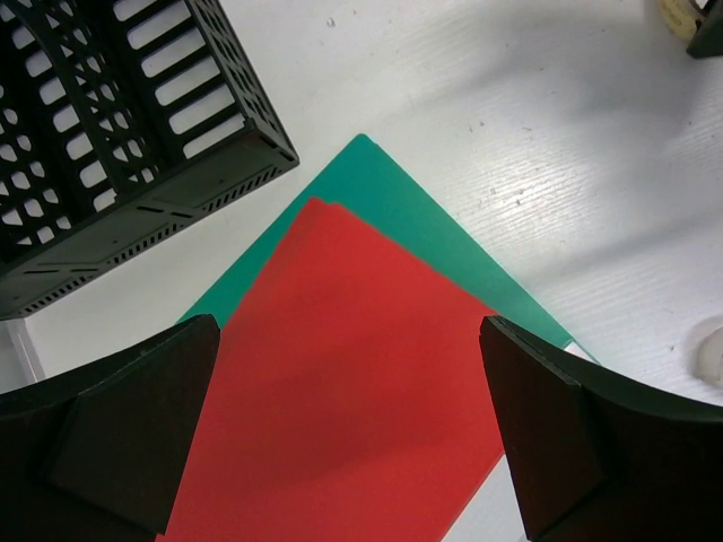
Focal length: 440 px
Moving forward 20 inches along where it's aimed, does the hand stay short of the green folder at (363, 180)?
Nope
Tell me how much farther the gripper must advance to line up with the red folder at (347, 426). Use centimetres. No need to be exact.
3
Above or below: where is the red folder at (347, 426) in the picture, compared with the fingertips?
Below
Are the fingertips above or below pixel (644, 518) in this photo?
Above
